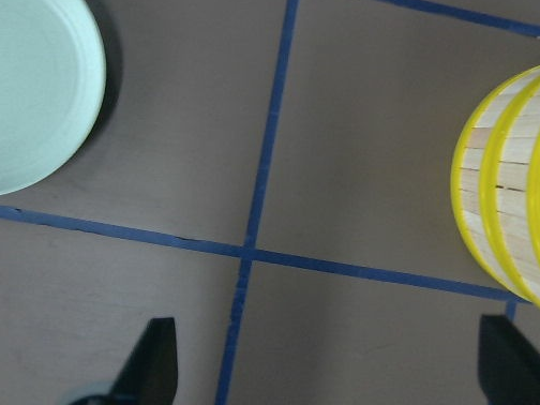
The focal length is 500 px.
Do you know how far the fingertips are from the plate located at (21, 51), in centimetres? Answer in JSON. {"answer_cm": 35.9}
